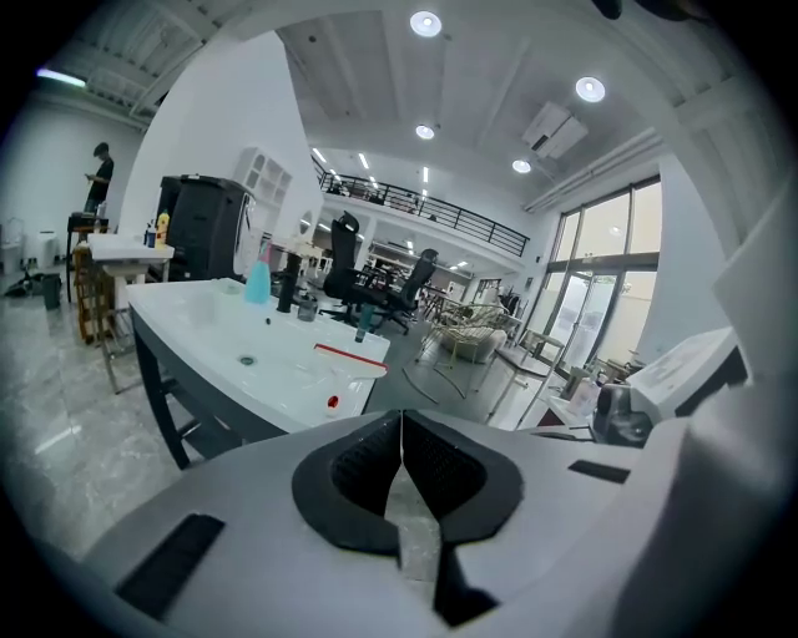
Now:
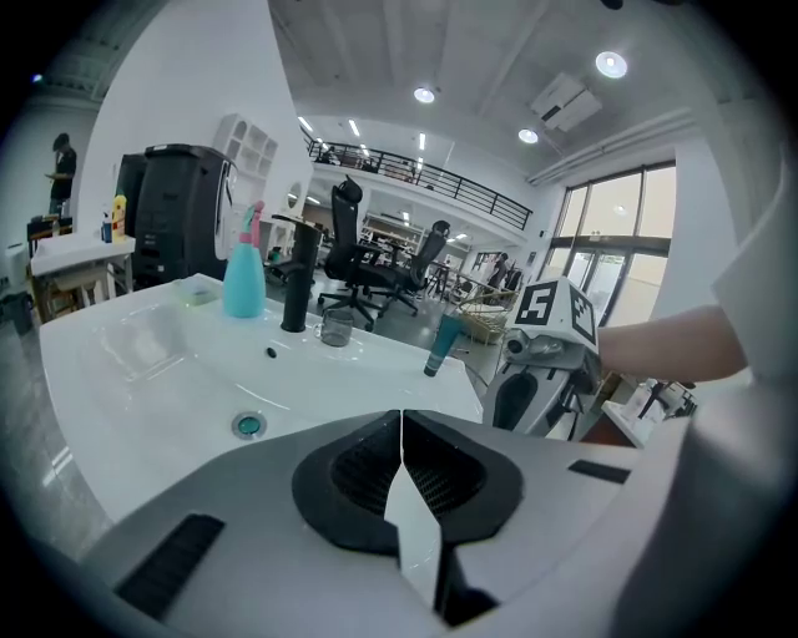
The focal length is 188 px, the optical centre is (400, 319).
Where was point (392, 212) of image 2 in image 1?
[397, 241]
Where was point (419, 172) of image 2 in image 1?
[422, 204]
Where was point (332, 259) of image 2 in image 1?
[330, 280]
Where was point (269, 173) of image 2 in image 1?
[283, 202]
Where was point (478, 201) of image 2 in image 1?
[477, 230]
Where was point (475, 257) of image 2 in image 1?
[477, 284]
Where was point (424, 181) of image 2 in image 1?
[426, 212]
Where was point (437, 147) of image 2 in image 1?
[438, 181]
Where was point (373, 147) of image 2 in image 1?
[381, 180]
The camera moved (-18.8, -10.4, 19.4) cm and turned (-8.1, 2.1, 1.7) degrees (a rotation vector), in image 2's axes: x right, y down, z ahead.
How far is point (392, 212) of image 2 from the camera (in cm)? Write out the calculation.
Same point in image 1: (397, 241)
Lens distortion: too large to triangulate
Depth by eye ≈ 572.0 cm
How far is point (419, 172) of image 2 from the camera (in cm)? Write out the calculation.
Same point in image 1: (422, 204)
Lens distortion: too large to triangulate
Depth by eye ≈ 482.3 cm
